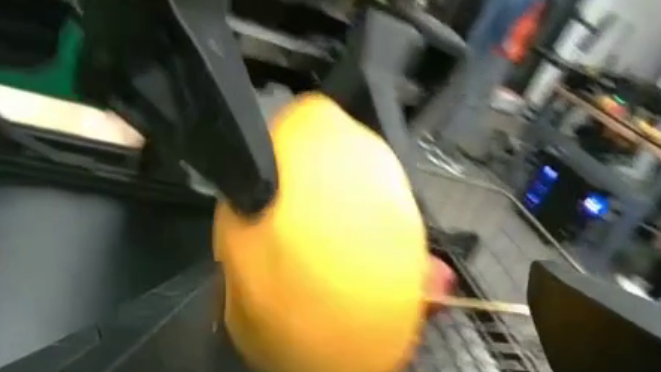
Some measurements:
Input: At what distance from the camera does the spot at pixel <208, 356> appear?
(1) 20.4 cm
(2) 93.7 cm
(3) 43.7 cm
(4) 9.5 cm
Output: 4
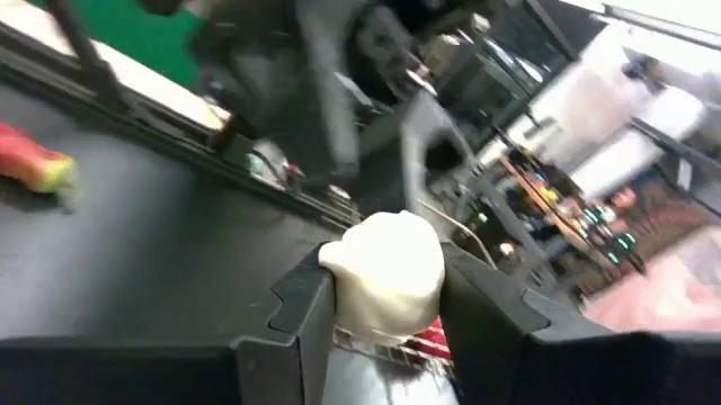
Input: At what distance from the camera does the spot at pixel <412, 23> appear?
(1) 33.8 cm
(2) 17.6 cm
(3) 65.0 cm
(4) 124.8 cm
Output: 2
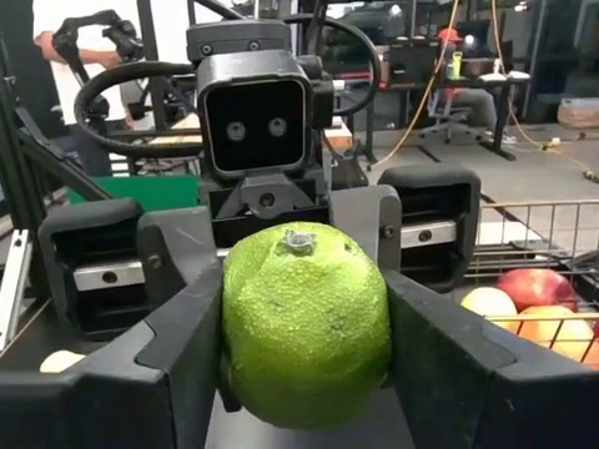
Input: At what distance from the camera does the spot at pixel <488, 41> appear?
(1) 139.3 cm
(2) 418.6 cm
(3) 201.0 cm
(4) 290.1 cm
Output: 2
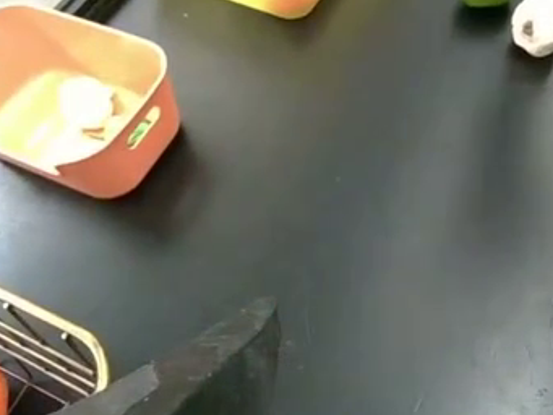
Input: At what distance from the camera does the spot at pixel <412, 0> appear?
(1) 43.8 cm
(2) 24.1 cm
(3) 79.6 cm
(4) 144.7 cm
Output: 1
